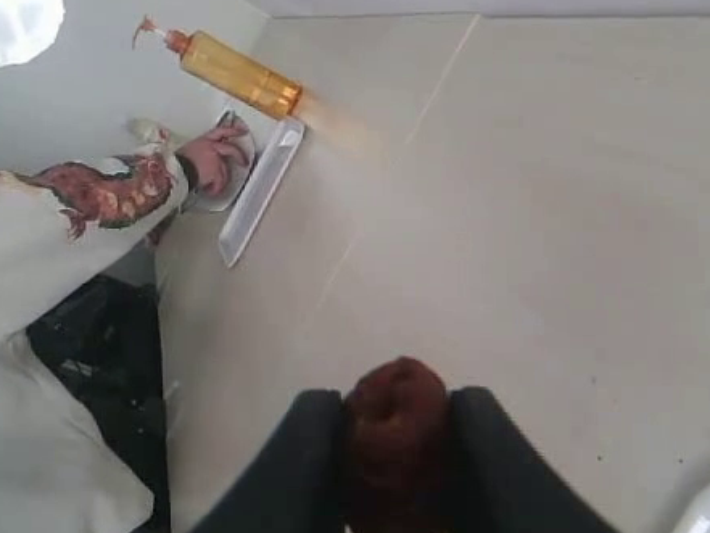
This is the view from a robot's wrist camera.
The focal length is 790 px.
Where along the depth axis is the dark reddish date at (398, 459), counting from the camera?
103 mm
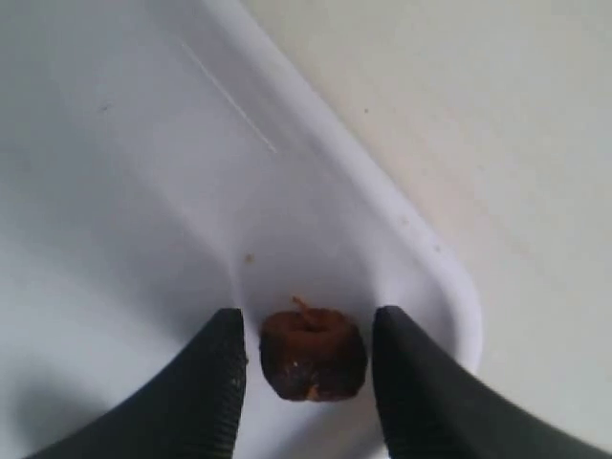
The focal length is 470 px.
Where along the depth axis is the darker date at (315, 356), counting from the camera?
109 mm
